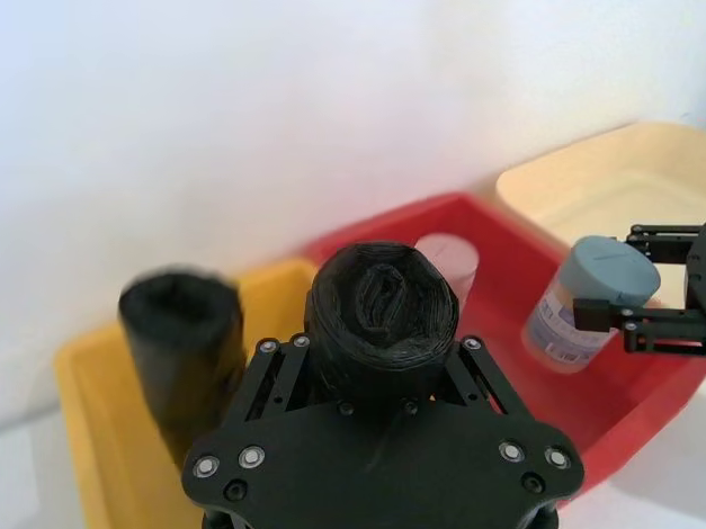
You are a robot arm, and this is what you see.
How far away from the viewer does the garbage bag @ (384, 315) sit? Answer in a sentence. The garbage bag @ (384, 315) lies at roughly 13.3 centimeters from the camera.
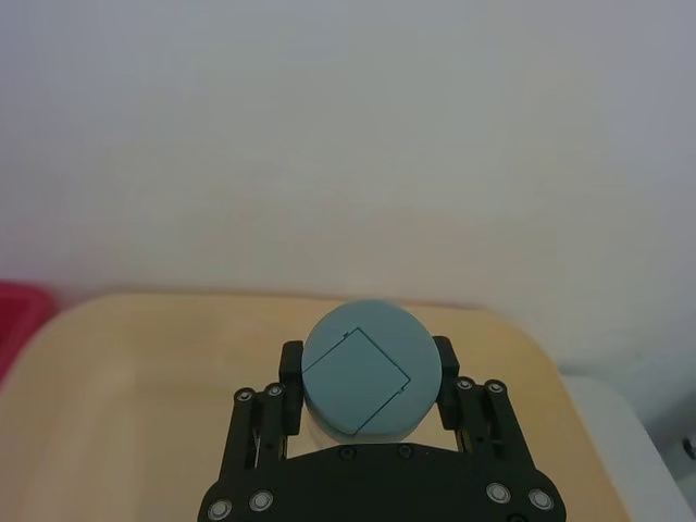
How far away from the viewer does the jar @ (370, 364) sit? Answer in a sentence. The jar @ (370, 364) lies at roughly 14.9 centimeters from the camera.
